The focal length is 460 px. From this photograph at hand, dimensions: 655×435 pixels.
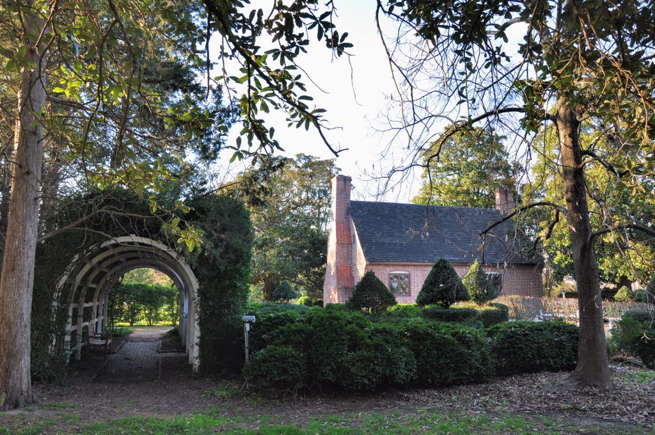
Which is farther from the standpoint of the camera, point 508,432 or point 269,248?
point 269,248

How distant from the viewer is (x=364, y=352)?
26.0 feet

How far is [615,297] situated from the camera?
27.3m

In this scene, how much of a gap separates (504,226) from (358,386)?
23.6 meters

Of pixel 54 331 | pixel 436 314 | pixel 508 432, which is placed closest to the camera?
pixel 508 432

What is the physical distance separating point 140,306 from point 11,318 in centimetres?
2004

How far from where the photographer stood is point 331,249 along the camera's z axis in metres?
27.9

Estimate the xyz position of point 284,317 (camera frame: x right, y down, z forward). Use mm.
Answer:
(-828, 1950, 8961)

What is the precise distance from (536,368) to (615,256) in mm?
16838

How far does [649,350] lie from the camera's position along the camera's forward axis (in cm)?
953

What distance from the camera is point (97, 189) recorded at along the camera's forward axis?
9328 mm

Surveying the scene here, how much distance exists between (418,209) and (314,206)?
331 inches

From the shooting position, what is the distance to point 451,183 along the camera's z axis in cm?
3147

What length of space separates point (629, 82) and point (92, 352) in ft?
44.4

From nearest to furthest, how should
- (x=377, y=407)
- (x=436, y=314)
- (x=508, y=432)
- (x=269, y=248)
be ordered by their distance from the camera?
(x=508, y=432) → (x=377, y=407) → (x=436, y=314) → (x=269, y=248)

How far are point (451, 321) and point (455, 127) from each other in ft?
36.0

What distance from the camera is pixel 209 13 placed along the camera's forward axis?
3.50 m

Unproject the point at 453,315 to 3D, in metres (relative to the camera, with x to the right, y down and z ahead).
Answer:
(4.21, 3.27, 15.41)

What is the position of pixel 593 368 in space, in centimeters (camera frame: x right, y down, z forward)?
(426, 243, 738)

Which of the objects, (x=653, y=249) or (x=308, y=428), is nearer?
(x=308, y=428)

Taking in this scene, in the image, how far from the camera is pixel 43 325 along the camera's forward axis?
344 inches

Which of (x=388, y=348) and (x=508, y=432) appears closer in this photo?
(x=508, y=432)

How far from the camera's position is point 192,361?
33.9 feet
